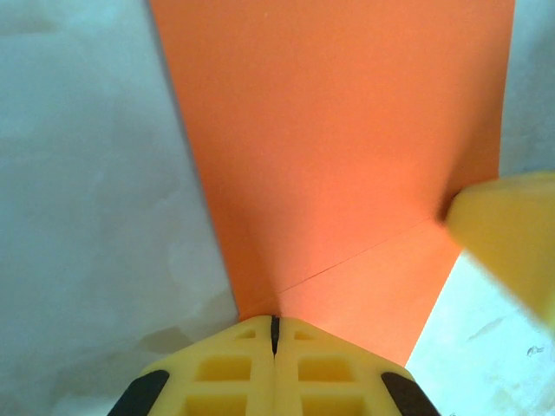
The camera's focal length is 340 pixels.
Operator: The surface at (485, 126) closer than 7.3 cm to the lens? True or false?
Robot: false
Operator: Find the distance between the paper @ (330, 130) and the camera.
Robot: 8.3 cm
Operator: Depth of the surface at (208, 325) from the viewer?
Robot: 8.6 cm
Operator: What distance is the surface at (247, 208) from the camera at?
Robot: 8.0 cm
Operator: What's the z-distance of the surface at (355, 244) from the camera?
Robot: 9.7 cm
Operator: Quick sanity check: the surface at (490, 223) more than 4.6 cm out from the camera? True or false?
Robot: true
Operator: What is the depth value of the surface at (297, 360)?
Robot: 6.9 cm
